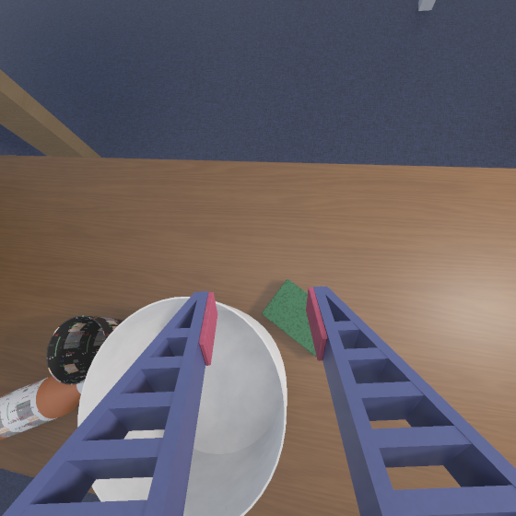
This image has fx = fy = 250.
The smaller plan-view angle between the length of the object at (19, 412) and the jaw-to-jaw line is 18°.
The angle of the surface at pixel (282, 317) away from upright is 90°.
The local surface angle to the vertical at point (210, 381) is 90°.
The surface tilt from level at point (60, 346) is 88°.
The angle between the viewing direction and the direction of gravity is 17°.
